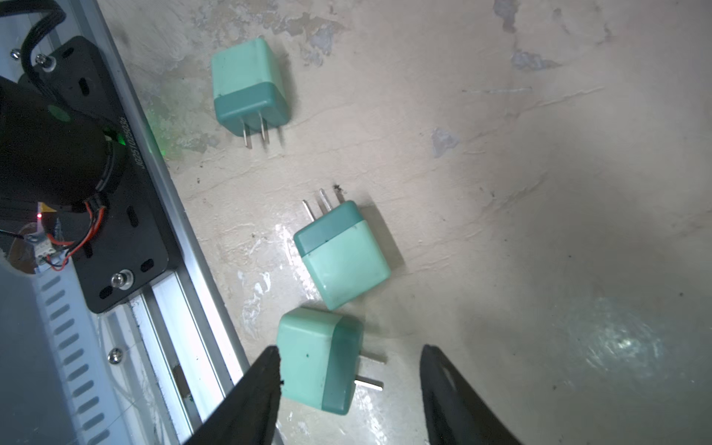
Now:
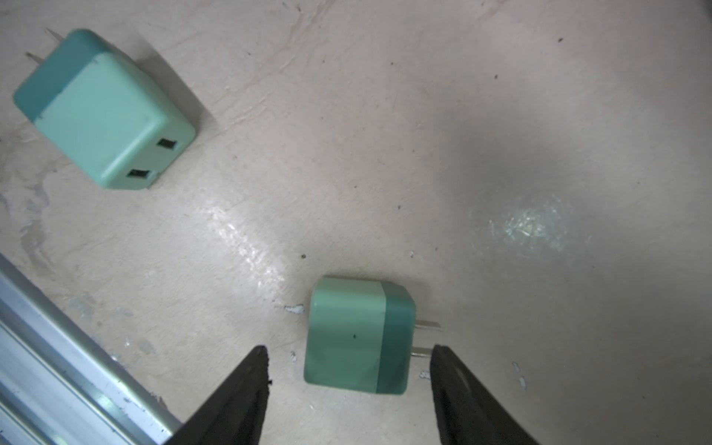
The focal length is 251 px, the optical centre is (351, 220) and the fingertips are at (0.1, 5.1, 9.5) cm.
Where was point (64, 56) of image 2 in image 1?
[336, 218]
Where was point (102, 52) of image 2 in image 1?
[360, 220]
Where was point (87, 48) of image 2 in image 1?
[351, 216]
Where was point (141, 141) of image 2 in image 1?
[369, 287]
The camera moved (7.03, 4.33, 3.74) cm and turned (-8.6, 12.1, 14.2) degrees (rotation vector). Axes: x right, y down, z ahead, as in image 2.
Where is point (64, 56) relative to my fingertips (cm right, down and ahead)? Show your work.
In image 1: (336, 218)
Lens distortion: small
With the camera's turn undone = (336, 218) rotated by (8.6, -12.1, -14.2) degrees = (276, 190)
Parallax in x = 276 - 64 = 212 px
Pixels from centre = 276 - 351 = -75 px
Depth = (focal length · move right - pixels from centre · move ahead) / parallax = (251 · 7.03 - (-75) · 3.74) / 212 = (1764.53 - (-280.5)) / 212 = 2045.03 / 212 = 9.6 cm
Right of the camera ≈ -11.1 cm
Down from the camera ≈ -5.9 cm
Offset = (right, down, depth) - fingertips = (-11.1, -5.9, 9.6) - (0.1, 5.1, 9.5) = (-11.2, -11.0, 0.1) cm
Is that point where the fingertips would close? no
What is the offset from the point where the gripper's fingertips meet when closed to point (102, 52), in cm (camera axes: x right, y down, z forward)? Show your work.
In image 1: (360, 220)
Lens distortion: small
With the camera's turn undone = (360, 220) rotated by (8.6, -12.1, -14.2) degrees = (302, 186)
Parallax in x = 302 - 102 = 200 px
Pixels from centre = 302 - 351 = -49 px
Depth = (focal length · move right - pixels from centre · move ahead) / parallax = (251 · 7.03 - (-49) · 3.74) / 200 = (1764.53 - (-183.26)) / 200 = 1947.79 / 200 = 9.7 cm
Right of the camera ≈ -9.7 cm
Down from the camera ≈ -6.1 cm
Offset = (right, down, depth) - fingertips = (-9.7, -6.1, 9.7) - (0.1, 5.1, 9.5) = (-9.8, -11.2, 0.2) cm
Is that point where the fingertips would close? no
